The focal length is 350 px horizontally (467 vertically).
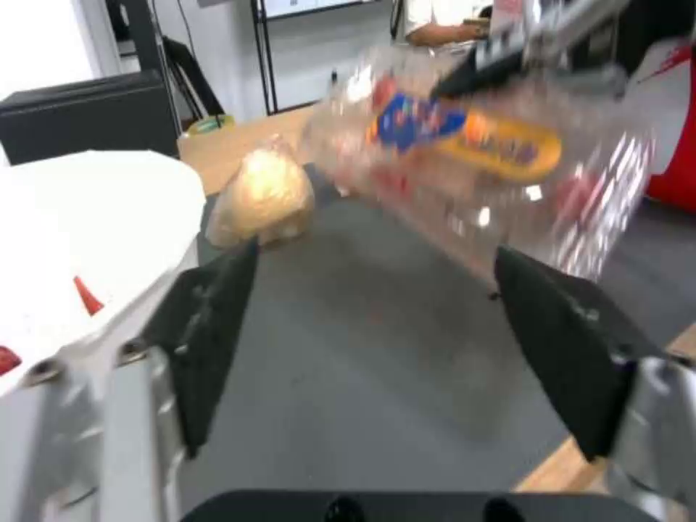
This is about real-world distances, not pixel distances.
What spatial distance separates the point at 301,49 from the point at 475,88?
3046 millimetres

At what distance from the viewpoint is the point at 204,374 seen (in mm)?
88

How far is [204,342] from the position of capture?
88 millimetres

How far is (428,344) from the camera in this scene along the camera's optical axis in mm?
235

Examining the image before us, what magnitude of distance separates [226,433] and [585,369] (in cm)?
17.9

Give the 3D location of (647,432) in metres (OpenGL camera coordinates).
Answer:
(0.064, -0.027, -0.074)

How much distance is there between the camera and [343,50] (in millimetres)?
3133

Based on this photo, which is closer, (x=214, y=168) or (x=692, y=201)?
(x=692, y=201)

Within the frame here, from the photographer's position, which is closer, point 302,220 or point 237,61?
point 302,220

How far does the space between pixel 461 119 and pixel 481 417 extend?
0.13 m

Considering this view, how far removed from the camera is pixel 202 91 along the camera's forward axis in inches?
85.17

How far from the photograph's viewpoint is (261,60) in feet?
8.27

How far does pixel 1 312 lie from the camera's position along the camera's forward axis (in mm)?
235

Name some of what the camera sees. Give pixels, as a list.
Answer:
- tray [493,159]

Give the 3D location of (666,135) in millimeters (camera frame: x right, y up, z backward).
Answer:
(269, 80, -294)

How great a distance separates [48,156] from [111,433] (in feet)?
1.78

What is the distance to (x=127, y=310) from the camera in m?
0.13

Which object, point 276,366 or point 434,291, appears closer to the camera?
point 276,366
